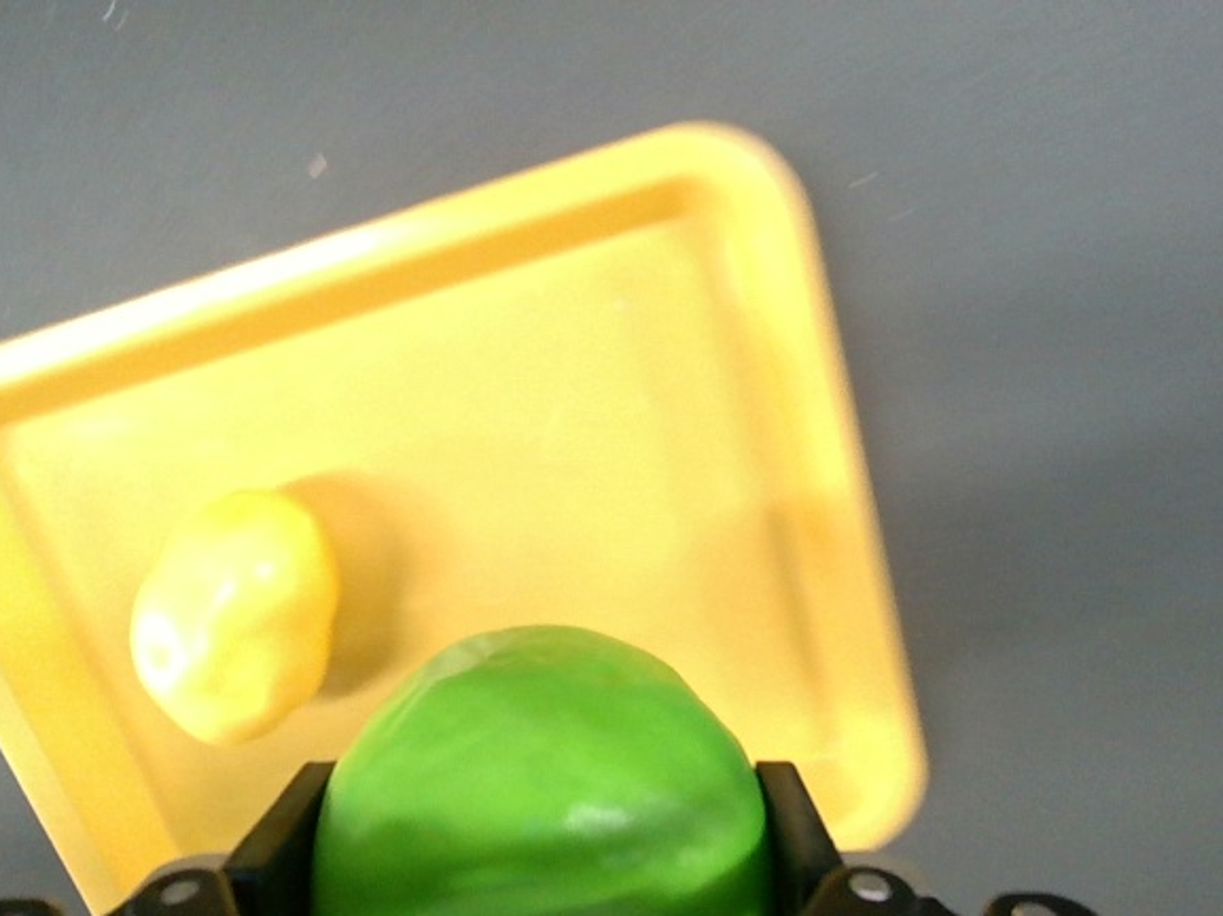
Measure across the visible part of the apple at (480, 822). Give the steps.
Physical size ≈ 7.1 cm
Opposite edges: (318, 822), (766, 822)
Size in pixels = 766 - 318 = 448 px
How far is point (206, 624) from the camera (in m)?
0.261
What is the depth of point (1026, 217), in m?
0.272
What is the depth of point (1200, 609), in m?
0.308
